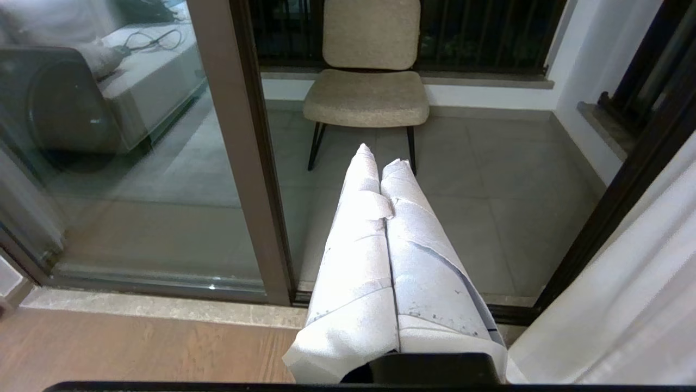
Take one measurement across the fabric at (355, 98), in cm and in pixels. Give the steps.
Actual span ≈ 61.8 cm
Edge pixels: (306, 97), (427, 100)
Apparent span = √((427 - 306)² + (100 - 97)²) = 121 px
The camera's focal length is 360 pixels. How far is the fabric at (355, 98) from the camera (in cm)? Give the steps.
Distance from the camera = focal length · actual span / apparent span = 360 · 61.8 / 121 = 183.9 cm
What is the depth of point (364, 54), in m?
2.007
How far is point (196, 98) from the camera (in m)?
0.789
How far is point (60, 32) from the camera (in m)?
0.729
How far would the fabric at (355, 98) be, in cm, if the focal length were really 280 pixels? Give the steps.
Distance from the camera = focal length · actual span / apparent span = 280 · 61.8 / 121 = 143.0 cm
